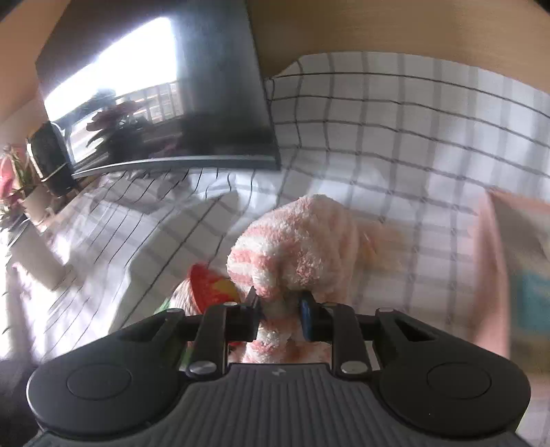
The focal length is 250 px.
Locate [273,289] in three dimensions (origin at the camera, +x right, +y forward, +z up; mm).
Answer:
(-3, 123, -25)

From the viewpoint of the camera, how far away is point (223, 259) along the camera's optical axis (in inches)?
12.10

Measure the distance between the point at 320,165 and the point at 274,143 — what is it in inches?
3.78

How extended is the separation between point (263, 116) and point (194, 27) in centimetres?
13.2

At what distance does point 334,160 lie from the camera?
0.307 metres

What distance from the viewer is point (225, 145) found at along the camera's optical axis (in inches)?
10.72

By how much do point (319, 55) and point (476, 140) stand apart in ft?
0.743

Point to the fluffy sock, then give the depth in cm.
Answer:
[296,248], 12.6 cm

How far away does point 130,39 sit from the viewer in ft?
0.769

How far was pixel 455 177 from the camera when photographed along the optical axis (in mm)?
251

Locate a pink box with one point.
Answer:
(516,268)

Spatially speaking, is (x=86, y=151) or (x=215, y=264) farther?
(x=86, y=151)

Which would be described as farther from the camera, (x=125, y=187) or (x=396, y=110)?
(x=125, y=187)

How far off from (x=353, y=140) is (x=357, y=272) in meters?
0.157

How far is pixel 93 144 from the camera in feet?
1.437

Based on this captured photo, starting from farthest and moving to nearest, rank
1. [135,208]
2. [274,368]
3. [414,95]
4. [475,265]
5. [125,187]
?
[125,187], [135,208], [414,95], [475,265], [274,368]

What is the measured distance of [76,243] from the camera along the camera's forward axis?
0.379 metres

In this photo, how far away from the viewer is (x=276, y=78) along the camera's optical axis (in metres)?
0.324

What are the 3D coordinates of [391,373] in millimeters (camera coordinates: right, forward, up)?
(28, 53, -33)
